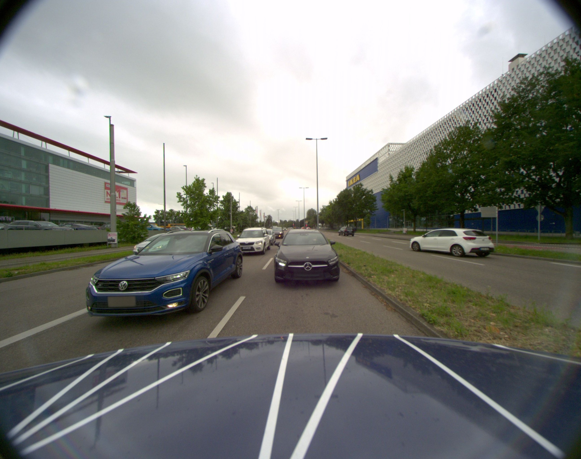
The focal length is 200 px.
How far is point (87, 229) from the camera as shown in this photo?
69.1 ft

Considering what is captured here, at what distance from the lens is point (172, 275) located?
11.3 feet

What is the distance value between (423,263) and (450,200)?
28.2 meters

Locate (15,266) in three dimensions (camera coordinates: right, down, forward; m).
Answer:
(-12.79, 1.59, 9.46)

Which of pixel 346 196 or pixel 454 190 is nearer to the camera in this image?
pixel 454 190

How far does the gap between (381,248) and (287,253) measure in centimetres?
1163

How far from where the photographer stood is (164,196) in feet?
76.5

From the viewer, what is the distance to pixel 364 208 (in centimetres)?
6232

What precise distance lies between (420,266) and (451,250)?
3798 millimetres

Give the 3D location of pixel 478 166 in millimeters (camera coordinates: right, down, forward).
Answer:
(25213, -8773, 27488)

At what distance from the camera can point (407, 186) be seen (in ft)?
132

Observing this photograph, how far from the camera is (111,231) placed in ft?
63.2

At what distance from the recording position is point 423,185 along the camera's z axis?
31223mm

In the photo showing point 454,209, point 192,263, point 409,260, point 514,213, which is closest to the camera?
point 192,263

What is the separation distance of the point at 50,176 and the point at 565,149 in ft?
348

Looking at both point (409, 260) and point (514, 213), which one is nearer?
point (409, 260)

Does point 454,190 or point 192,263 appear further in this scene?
point 454,190

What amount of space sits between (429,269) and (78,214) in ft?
329

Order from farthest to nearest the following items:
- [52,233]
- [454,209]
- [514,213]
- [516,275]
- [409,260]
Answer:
[514,213], [454,209], [52,233], [409,260], [516,275]

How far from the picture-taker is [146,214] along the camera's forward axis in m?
21.2

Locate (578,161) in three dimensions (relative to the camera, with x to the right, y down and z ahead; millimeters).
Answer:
(24802, -6115, 17650)

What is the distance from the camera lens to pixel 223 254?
5332 mm

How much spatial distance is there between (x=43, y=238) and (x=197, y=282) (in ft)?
71.7
